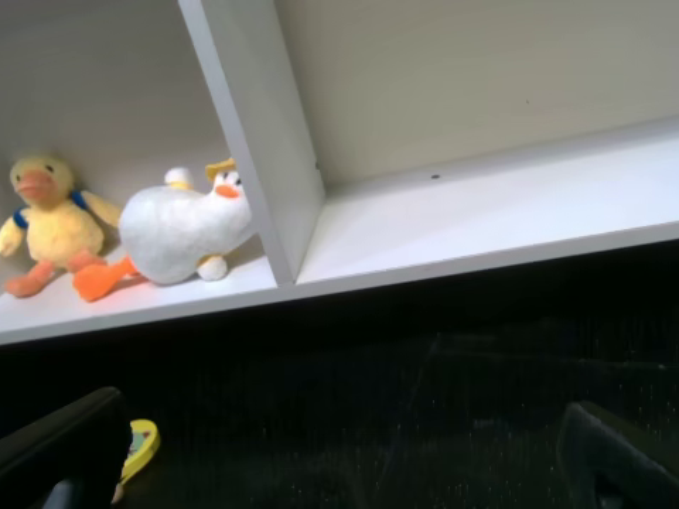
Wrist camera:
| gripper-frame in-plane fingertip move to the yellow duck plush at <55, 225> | 11.1 inches to the left, 4.0 inches down |
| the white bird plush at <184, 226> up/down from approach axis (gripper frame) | 2.6 inches down |
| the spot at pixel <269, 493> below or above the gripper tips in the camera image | below |
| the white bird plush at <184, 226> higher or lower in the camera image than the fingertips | higher |
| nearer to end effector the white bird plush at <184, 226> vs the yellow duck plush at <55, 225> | white bird plush |
